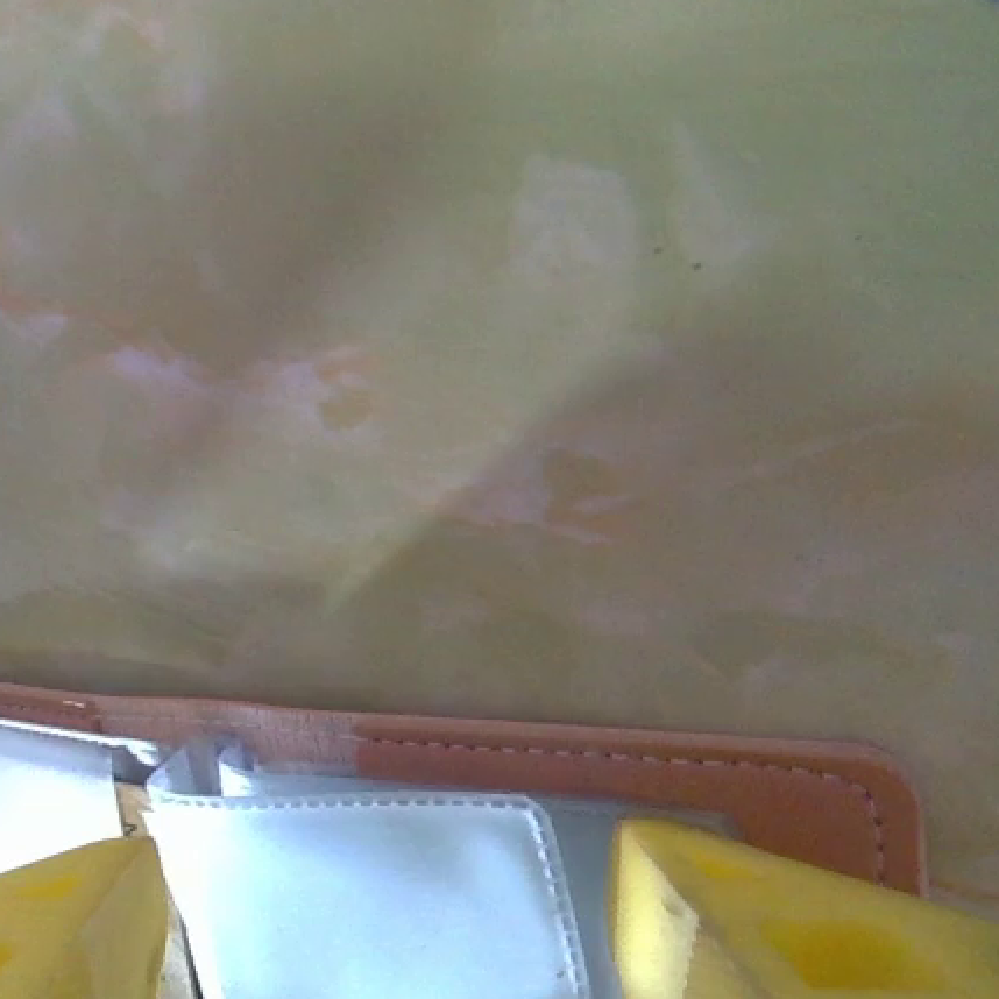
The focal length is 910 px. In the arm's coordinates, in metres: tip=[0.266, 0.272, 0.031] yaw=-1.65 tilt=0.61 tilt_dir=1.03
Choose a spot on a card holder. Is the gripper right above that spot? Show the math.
Card holder: at (664, 778)
Going straight down, the gripper lands at: (445, 815)
Gap right in the picture ~ 0.023 m
Gap up in the picture ~ 0.007 m
Picture right, in the arm's axes = (cos(yaw), sin(yaw)) = (cos(-1.65), sin(-1.65)) = (-0.079, -0.997)
Picture up, in the arm's axes = (-sin(yaw), cos(yaw)) = (0.997, -0.079)
Move = gap right * picture right + gap up * picture up = 0.023 * (-0.079, -0.997) + 0.007 * (0.997, -0.079) = (0.005, -0.023) m
Goal = tip + move = (0.266, 0.272) + (0.005, -0.023) = (0.271, 0.249) m
Length of the move = sqrt(0.005**2 + (-0.023)**2) = 0.024 m
Lined up (within 0.02 m)? 0.024 >= 0.02, so no
